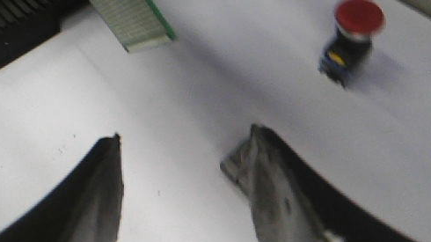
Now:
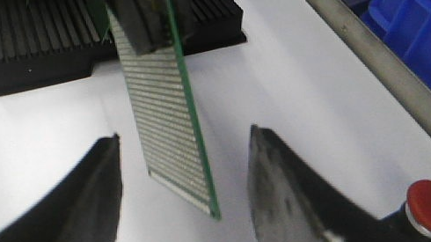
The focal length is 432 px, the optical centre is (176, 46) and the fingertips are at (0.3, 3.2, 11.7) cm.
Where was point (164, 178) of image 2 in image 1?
[137, 43]
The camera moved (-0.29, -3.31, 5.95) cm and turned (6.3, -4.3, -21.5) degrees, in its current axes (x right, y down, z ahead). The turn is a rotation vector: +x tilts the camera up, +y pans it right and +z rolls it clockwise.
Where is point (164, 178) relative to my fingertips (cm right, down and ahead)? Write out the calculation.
Same point in image 1: (137, 43)
Lens distortion: small
Corrected for the turn = (137, 43) rotated by (-6.3, 4.3, 21.5) degrees = (164, 81)
Disparity in y = 81 − 178 = -97 px
Pixels from centre = 81 − 46 = 35 px
Depth = (focal length × move down − pixels from centre × move ahead) / disparity = (432 × (-3.31) − 35 × 5.95) / (-97) = (-1429.92 − 208.25) / (-97) = -1638.17 / (-97) = 16.9 cm
Right of the camera = (x − centre x) × depth / focal length = (164 − 176) × 16.9 / 432 = -0.5 cm
Down from the camera = (y − centre y) × depth / focal length = (178 − 46) × 16.9 / 432 = 5.2 cm
Offset = (right, down, depth) − fingertips = (-0.5, 5.2, 16.9) − (0.3, 3.2, 11.7) = (-0.8, 2.0, 5.2) cm
Between the fingers? no
